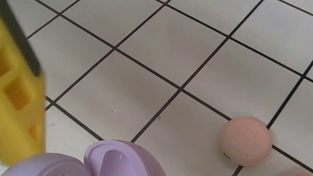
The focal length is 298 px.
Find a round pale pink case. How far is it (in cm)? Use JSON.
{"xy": [245, 140], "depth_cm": 27.8}
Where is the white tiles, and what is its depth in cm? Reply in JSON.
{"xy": [166, 41], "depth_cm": 36.6}
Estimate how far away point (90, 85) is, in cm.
33.6
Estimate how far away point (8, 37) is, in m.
0.102
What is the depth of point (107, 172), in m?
0.087
